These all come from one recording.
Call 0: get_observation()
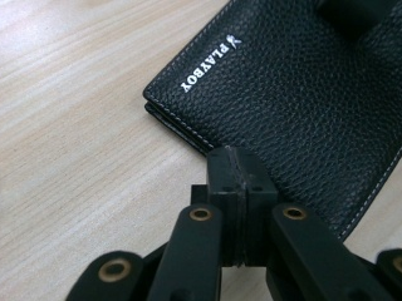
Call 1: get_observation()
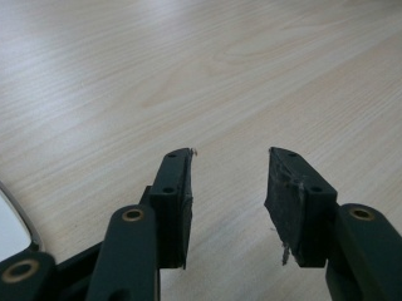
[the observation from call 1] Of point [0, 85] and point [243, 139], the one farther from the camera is point [0, 85].
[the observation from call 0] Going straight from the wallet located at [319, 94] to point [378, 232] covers 0.06 m.
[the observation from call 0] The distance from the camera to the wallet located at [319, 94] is 0.12 m.
